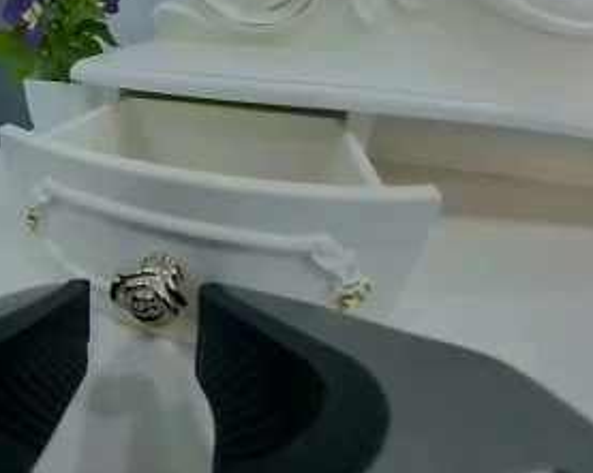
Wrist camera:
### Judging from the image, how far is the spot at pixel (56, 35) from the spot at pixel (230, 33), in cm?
approx 14.6 cm

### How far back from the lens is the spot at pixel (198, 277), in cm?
Approximately 11.1 cm.

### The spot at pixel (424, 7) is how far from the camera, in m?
That's 0.232 m.

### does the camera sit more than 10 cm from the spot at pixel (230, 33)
Yes.

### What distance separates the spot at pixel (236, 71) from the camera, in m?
I'd estimate 0.157 m.

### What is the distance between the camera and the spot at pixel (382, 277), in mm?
Its depth is about 134 mm.

